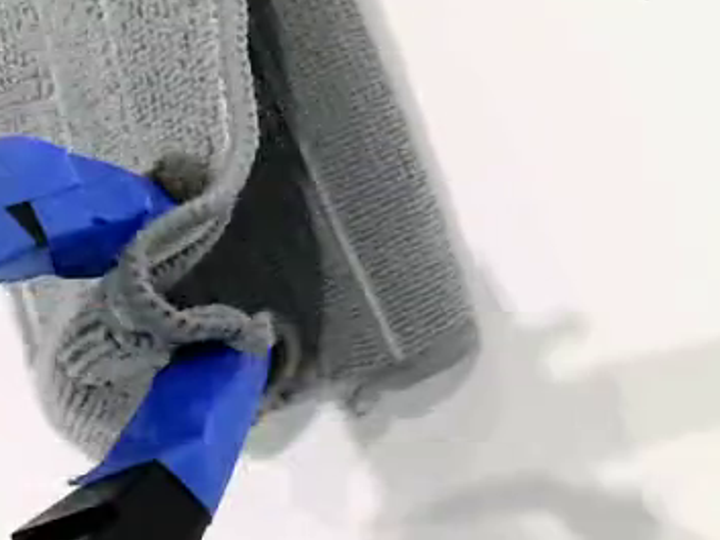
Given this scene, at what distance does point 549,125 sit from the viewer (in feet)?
0.562

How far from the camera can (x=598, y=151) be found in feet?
0.559

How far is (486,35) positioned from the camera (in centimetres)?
17.0

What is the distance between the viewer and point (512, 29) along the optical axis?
168 millimetres

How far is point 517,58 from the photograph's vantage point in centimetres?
16.9

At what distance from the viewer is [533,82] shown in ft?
0.557

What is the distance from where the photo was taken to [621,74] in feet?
0.541

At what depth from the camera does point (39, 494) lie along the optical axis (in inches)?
9.35

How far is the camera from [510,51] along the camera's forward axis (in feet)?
0.556

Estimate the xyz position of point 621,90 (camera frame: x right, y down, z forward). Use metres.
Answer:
(0.046, -0.032, 0.166)
